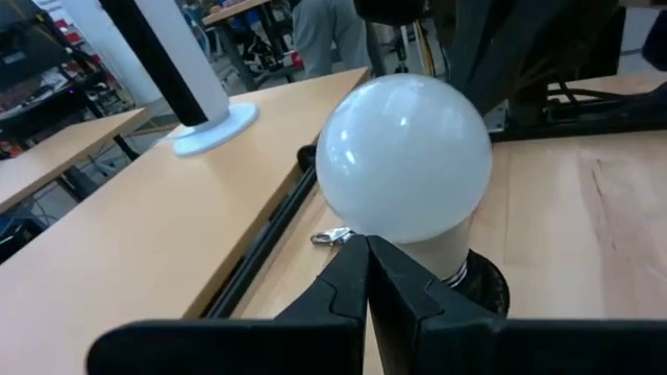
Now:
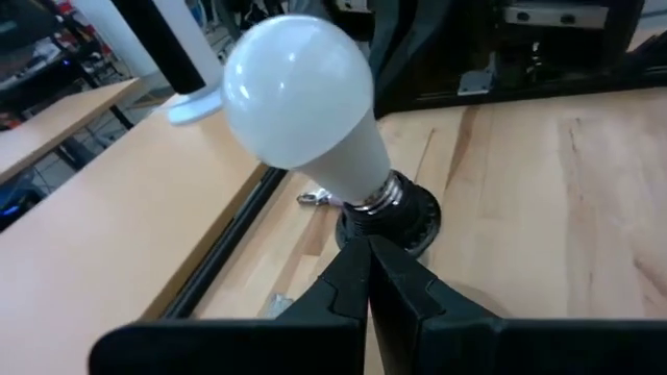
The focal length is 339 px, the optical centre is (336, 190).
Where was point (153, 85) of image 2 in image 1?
[155, 113]
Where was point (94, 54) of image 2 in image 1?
[100, 84]
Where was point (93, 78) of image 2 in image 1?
[96, 106]
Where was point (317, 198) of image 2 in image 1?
[332, 239]
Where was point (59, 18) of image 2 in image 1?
[68, 49]
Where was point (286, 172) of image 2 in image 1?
[297, 208]
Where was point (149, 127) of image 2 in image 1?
[154, 158]
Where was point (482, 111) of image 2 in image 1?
[497, 150]
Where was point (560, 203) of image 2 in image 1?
[590, 251]
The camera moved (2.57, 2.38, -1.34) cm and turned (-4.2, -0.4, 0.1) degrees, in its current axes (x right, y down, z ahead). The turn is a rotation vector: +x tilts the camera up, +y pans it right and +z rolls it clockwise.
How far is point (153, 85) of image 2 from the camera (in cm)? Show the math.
Same point in image 1: (155, 113)
Lens distortion: small
Without the rotation = (155, 113) rotated by (4.2, 0.4, -0.1) degrees = (154, 87)
Disparity in y = 87 - 85 = 2 px, too small to triangulate
Estimated depth: about 370.1 cm
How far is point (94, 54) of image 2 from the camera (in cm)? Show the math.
Same point in image 1: (100, 84)
Lens distortion: small
Without the rotation = (100, 84) rotated by (4.2, 0.4, -0.1) degrees = (97, 57)
Disparity in x = 97 - 94 = 3 px, too small to triangulate
Estimated depth: about 227.0 cm
